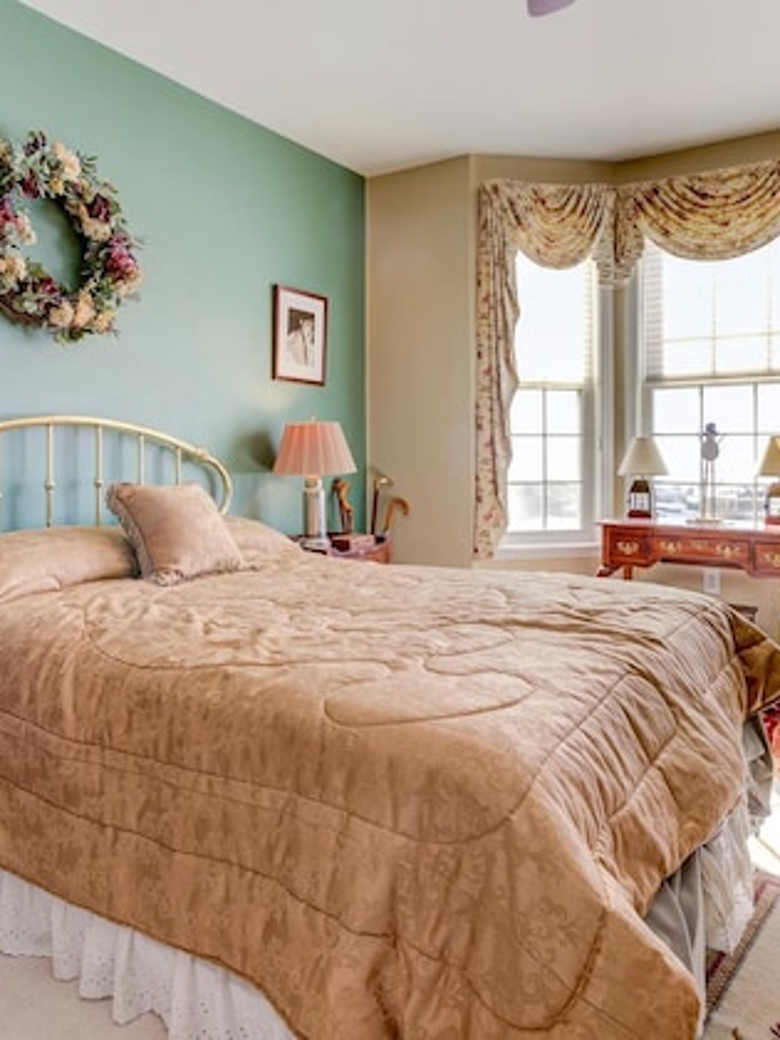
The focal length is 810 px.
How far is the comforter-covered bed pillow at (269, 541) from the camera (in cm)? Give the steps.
Edge pixels: (224, 517), (305, 555)
Real size ≈ 35.0 cm
Apparent size = √((305 - 224)² + (555 - 517)²) = 89 px
Depth = focal length × real size / apparent size = 810 × 35.0 / 89 = 318.5 cm
